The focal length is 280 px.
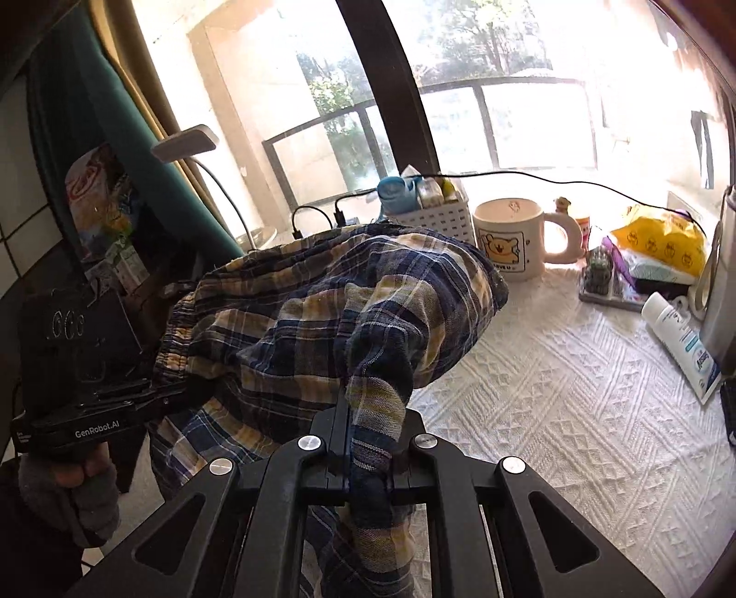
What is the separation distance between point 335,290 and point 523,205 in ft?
1.056

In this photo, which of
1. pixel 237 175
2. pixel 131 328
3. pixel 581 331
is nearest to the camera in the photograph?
pixel 581 331

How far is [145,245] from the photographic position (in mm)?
460

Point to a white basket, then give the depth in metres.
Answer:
[441, 215], 0.284 metres

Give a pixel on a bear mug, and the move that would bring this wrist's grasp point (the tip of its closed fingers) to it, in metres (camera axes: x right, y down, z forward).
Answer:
[511, 239], offset (0.167, -0.123, 0.159)

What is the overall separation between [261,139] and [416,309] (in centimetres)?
226.0

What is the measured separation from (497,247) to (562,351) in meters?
0.147

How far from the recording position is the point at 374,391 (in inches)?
3.64

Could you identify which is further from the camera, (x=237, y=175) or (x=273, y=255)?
(x=237, y=175)

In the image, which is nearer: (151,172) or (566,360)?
(566,360)

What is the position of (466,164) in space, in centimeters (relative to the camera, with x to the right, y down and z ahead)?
(66.0, -97.8, 158.2)

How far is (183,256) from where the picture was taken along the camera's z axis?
0.476m

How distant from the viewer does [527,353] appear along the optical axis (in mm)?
235

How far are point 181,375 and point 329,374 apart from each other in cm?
12.6

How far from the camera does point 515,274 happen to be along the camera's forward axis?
1.028 feet

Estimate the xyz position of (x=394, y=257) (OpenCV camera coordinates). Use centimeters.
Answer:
(1.5, -2.8, 13.8)

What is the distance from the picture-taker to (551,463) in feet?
0.495

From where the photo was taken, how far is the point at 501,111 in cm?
127.5

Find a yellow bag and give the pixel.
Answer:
[663, 239]

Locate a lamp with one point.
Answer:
(183, 142)

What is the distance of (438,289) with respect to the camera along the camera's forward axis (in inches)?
4.63
